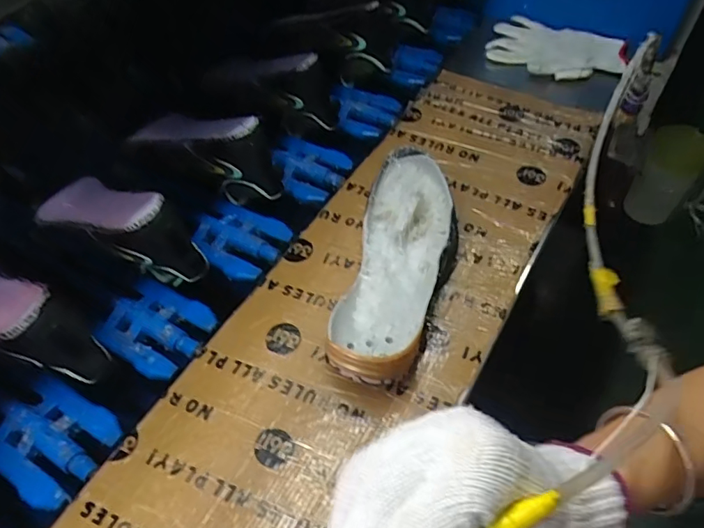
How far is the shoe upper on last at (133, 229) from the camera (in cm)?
58.2
